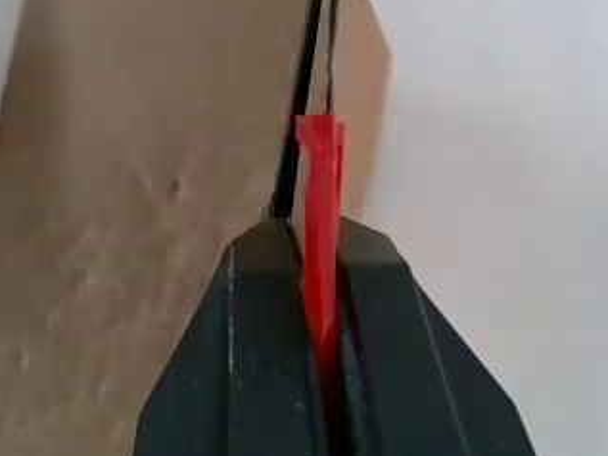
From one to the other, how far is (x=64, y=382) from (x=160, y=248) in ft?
0.088

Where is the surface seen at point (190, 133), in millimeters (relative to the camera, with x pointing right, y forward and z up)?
(-19, 122, 16)

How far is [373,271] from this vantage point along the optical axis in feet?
0.237

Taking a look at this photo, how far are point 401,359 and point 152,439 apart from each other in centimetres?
2.1

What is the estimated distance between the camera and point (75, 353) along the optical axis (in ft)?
0.399

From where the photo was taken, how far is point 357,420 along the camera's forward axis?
62mm

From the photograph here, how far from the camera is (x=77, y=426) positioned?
0.386 feet

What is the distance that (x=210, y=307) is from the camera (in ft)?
0.232

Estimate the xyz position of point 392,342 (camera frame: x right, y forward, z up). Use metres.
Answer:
(0.007, 0.065, -0.010)

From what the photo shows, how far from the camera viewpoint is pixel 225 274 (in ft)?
0.242

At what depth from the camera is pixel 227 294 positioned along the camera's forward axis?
0.231 feet

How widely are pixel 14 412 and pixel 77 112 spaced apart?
5.3 centimetres

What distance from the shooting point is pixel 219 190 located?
118 millimetres

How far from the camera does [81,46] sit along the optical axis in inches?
5.39

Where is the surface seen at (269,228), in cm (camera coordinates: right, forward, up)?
(-0.4, 8.4, 0.0)
